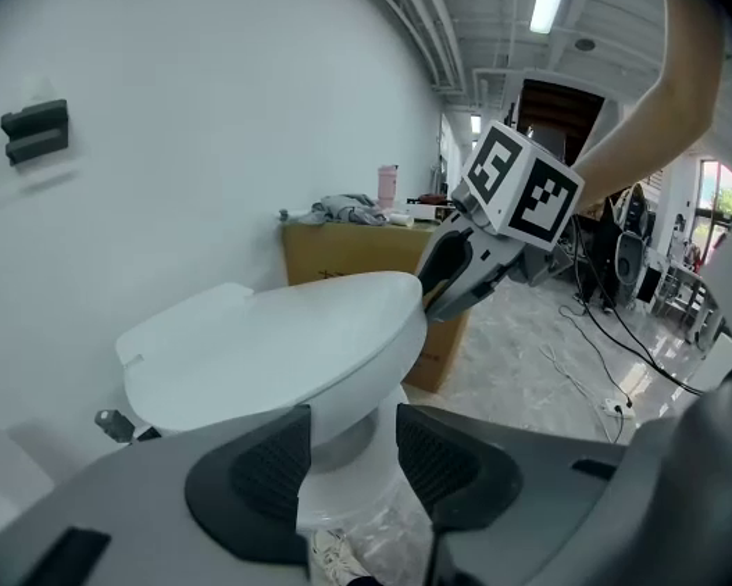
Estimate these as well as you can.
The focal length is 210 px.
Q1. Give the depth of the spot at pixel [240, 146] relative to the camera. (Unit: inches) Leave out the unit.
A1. 24.8

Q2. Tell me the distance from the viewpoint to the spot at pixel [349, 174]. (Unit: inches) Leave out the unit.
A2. 50.8

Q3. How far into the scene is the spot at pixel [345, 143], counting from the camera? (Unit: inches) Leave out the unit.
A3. 46.2

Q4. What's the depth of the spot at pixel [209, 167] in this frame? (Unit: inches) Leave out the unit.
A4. 21.8

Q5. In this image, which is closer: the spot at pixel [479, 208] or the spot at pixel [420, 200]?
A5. spot at pixel [479, 208]

